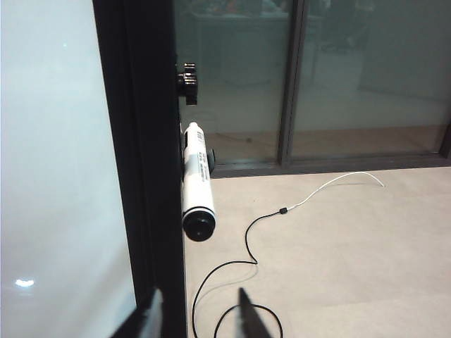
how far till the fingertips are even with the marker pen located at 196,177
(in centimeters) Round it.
8

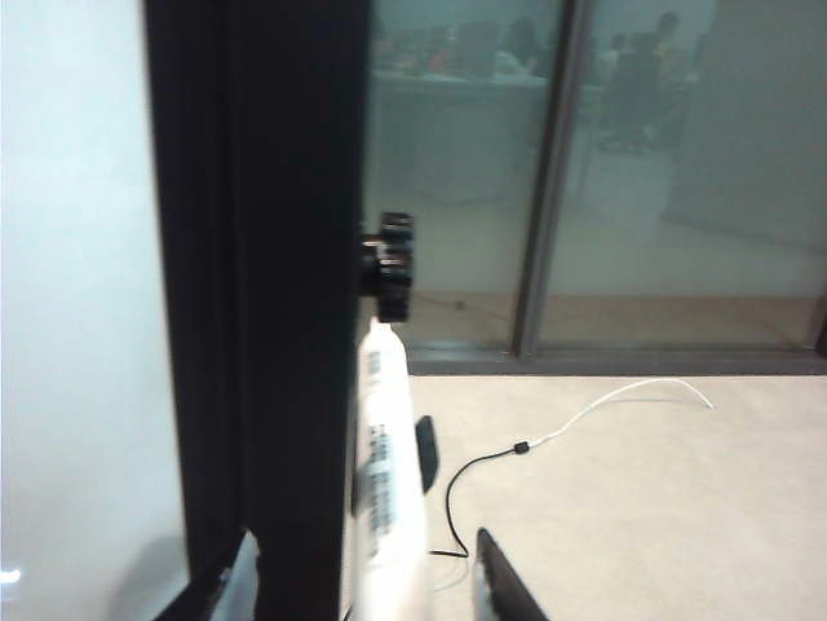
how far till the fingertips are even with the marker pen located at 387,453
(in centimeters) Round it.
3

